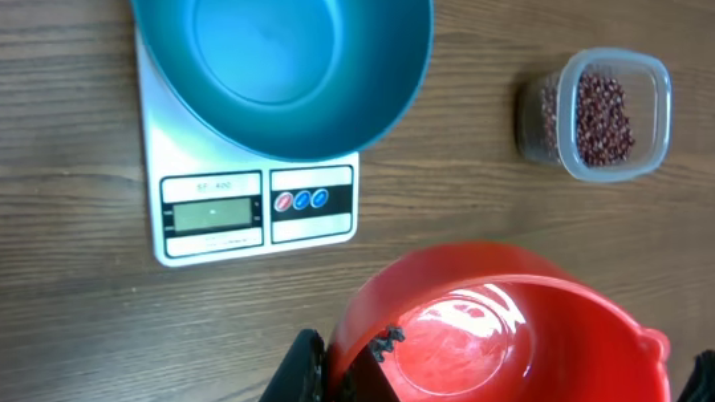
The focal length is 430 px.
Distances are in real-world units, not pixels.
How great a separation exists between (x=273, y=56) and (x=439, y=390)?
0.233m

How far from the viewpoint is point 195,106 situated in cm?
21.4

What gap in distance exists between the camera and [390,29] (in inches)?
11.04

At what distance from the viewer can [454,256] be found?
3.67 inches

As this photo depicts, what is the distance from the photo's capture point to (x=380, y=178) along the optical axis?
375 mm

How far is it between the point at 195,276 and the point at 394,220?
0.174 metres

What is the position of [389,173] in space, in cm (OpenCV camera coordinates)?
(2.7, -2.4, 37.9)

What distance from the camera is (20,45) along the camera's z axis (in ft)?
0.799

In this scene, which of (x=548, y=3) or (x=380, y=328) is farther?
(x=548, y=3)

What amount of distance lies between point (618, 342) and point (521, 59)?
1.317 ft

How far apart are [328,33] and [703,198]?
65.3 centimetres

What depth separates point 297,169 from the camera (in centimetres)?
31.4

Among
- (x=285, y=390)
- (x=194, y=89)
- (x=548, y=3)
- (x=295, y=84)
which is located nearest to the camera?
(x=285, y=390)

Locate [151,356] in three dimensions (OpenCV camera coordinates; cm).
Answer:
(-14.4, 10.9, 29.5)

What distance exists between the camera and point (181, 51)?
0.794ft

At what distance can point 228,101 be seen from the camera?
0.878ft

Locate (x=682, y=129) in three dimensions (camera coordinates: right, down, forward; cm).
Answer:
(45.0, -9.9, 61.2)

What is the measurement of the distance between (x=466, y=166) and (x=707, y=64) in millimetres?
474

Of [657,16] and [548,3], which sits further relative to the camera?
[657,16]

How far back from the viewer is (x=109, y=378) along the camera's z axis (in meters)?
0.282

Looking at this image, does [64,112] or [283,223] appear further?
[283,223]

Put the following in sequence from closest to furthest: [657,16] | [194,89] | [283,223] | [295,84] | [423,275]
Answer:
[423,275], [194,89], [295,84], [283,223], [657,16]

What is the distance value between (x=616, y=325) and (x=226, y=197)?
244mm
